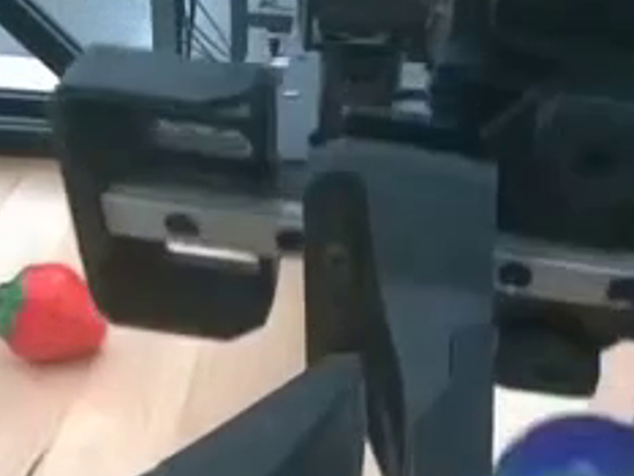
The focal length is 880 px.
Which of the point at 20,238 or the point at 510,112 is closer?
the point at 510,112

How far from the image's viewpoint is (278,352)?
454mm

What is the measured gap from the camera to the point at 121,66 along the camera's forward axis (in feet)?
0.53

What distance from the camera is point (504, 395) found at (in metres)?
0.43

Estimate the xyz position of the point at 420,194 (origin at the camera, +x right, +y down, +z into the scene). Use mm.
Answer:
(17, -7, 143)

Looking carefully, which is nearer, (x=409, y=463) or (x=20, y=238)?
(x=409, y=463)

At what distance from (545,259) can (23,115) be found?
1.792 feet

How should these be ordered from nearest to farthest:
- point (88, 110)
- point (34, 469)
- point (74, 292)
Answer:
point (88, 110) → point (34, 469) → point (74, 292)

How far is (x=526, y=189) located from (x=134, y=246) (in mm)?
74

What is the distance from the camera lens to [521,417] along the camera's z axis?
0.41 meters

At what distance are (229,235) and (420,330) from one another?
4.9cm

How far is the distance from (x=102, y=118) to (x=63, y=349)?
29.3cm

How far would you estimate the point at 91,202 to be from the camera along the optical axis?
0.17 meters

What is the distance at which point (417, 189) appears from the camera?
0.470 feet

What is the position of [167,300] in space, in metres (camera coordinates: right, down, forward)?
(-0.029, 0.013, 0.184)

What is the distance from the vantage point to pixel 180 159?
162 millimetres

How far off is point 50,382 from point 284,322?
0.379 feet

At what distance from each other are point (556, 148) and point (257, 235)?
0.06 meters

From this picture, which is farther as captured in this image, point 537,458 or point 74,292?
point 74,292

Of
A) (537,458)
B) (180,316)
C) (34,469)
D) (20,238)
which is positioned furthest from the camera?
(20,238)

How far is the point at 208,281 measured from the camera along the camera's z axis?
183 millimetres

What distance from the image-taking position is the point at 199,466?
0.249 ft

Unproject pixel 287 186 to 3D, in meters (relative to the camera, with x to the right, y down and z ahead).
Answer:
(-0.005, -0.009, 0.166)
